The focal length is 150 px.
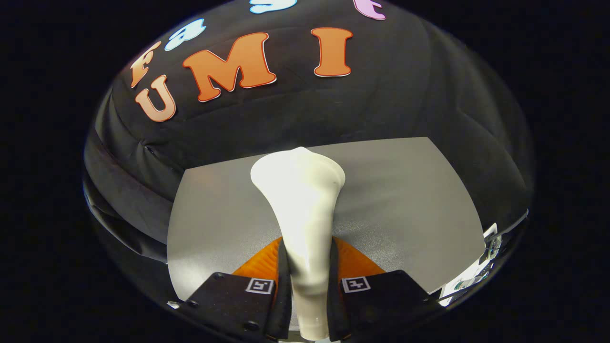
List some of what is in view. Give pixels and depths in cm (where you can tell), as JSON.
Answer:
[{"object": "steamer", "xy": [302, 209]}, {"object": "grey counter", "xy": [405, 200], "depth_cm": 16.5}]

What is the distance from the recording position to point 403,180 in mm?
185

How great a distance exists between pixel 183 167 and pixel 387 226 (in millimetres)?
1147

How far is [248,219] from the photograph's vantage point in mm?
175

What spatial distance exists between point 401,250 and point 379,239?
1.31 inches

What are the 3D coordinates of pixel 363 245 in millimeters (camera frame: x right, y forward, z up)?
(57, 138, -87)

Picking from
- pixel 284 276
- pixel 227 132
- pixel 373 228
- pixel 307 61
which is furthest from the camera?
pixel 227 132

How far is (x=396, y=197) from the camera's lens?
170 mm

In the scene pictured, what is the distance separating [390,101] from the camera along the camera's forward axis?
67.5 centimetres

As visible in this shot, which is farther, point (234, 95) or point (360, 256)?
point (234, 95)

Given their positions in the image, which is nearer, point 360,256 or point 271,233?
point 360,256

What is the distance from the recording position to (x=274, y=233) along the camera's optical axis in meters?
0.162

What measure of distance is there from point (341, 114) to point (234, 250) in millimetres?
809

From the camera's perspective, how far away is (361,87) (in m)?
0.615

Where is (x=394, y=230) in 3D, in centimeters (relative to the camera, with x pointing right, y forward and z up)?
(9.6, 14.3, -7.4)

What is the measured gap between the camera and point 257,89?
54.7cm

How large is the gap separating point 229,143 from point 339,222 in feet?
2.581

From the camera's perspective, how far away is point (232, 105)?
57.5cm
